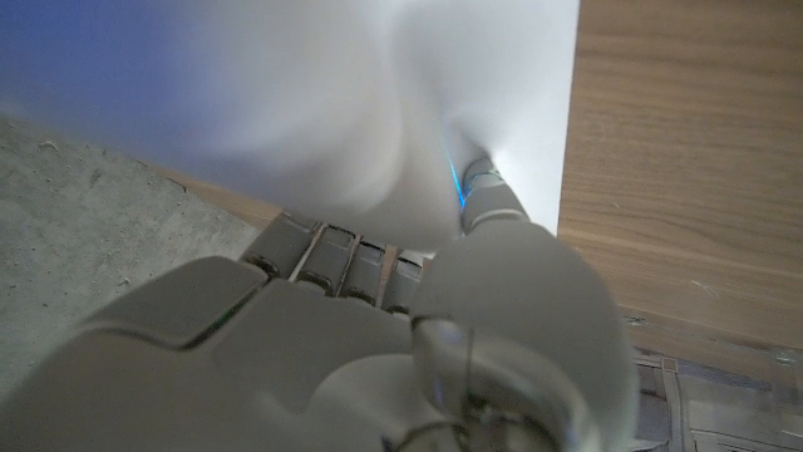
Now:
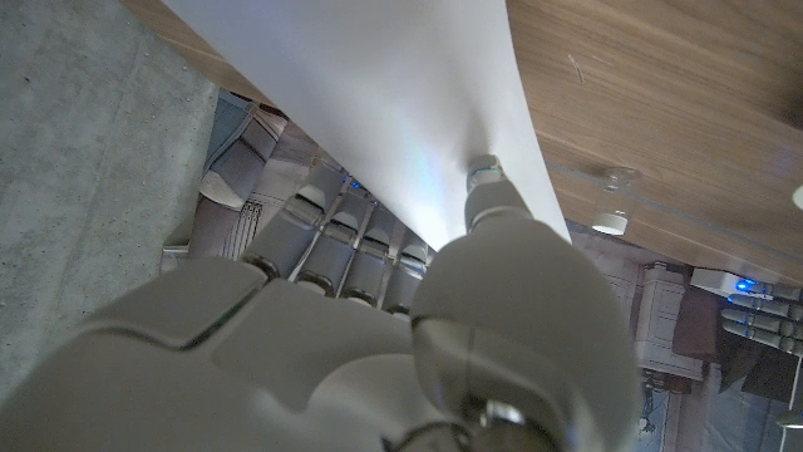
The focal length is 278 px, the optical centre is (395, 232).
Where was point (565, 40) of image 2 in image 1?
[684, 273]
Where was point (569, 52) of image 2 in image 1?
[691, 278]
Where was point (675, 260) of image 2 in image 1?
out of view
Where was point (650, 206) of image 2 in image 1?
out of view
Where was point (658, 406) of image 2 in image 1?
out of view
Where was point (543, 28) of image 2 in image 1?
[654, 265]
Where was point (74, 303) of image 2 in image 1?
out of view
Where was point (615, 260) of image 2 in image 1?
out of view
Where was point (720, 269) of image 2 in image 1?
out of view
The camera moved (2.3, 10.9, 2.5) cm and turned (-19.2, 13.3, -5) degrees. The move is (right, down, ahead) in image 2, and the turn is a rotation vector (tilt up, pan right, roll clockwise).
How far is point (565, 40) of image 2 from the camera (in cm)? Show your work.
Match in image 1: (684, 273)
Lens distortion: small, but non-square pixels can throw off triangulation
Depth by eye ≈ 22.2 cm
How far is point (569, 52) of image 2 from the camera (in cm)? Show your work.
Match in image 1: (691, 278)
Lens distortion: small, but non-square pixels can throw off triangulation
Depth by eye ≈ 23.1 cm
